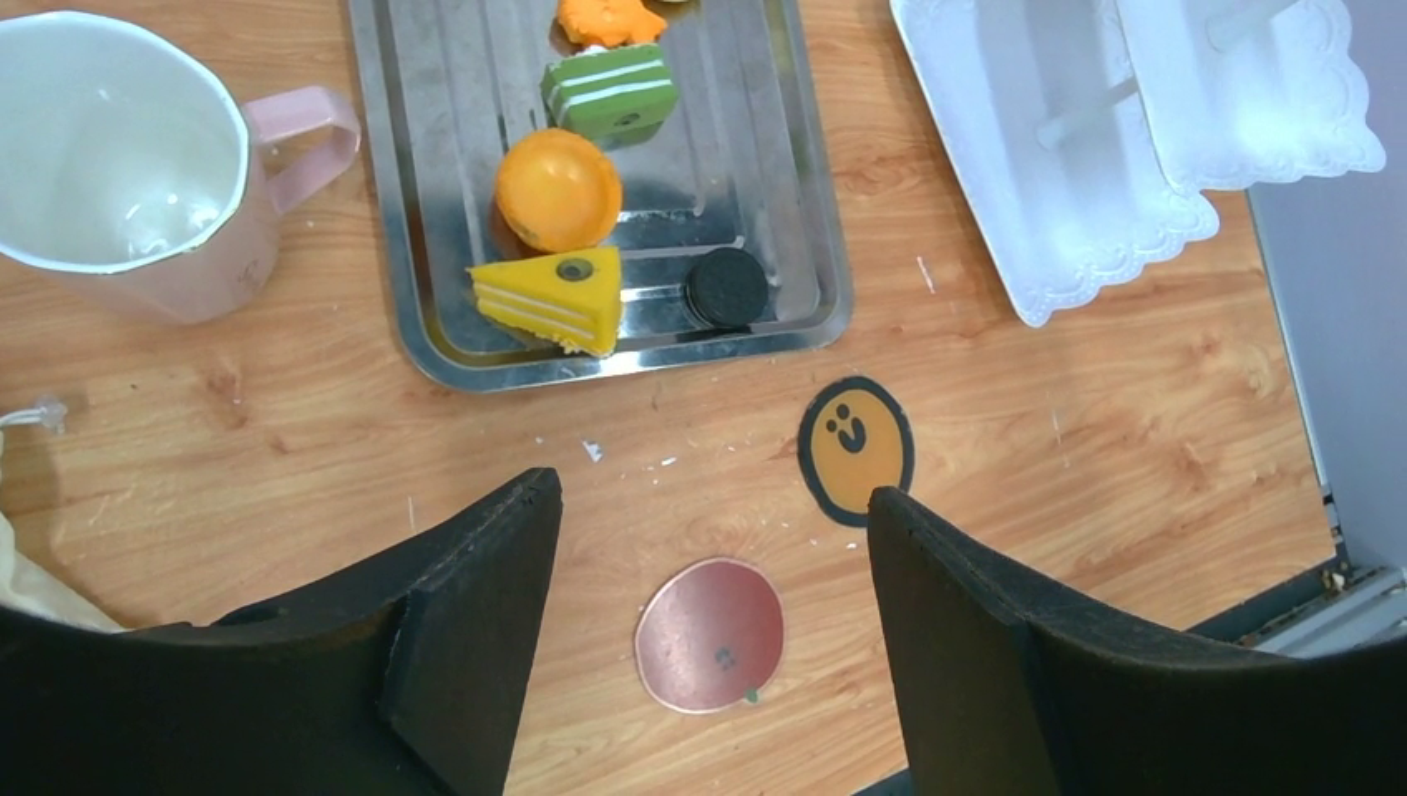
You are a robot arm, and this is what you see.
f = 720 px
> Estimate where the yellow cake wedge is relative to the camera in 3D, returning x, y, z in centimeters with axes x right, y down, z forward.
(-7.8, -5.2, 33.5)
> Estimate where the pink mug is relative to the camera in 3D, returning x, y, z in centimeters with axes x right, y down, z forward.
(-24.3, -8.6, 30.0)
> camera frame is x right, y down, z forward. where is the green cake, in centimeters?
(-5.6, -16.4, 37.0)
